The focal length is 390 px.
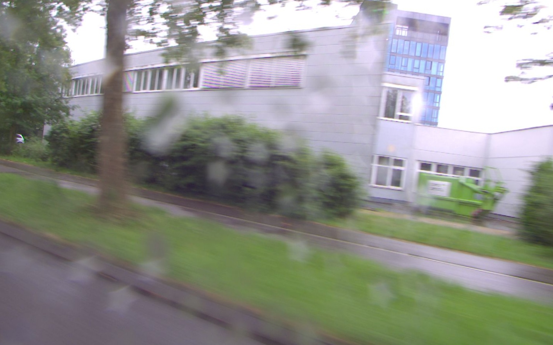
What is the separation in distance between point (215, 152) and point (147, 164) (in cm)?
436

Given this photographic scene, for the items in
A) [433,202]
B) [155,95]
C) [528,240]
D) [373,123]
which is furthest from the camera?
[155,95]

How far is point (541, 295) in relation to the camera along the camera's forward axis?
683cm

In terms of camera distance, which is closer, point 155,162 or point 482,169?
point 155,162

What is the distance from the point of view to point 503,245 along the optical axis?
11.5m

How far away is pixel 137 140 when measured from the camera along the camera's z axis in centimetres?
1775

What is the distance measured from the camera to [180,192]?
637 inches

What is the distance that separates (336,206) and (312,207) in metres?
1.53

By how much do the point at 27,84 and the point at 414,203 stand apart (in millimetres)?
30666

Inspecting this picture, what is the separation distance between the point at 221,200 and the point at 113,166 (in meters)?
7.17

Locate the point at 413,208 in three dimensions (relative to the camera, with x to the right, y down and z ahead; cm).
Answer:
(989, 252, 2833)

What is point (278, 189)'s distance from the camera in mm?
13269

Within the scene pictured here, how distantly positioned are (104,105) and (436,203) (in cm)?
2250

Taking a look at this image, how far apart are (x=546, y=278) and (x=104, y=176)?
9.52m

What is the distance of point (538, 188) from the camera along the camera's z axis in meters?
12.8

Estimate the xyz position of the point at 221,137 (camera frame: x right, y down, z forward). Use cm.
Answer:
(-221, -136, 1548)

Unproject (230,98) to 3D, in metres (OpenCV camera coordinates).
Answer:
(-3.14, -4.82, 26.24)

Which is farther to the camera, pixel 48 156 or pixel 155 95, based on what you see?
pixel 155 95

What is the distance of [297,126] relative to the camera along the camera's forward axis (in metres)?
23.2

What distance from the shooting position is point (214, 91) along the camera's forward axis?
88.8ft

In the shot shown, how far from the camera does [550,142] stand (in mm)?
23032

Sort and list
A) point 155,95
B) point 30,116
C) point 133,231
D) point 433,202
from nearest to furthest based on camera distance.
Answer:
1. point 133,231
2. point 433,202
3. point 30,116
4. point 155,95

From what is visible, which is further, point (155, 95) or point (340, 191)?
point (155, 95)
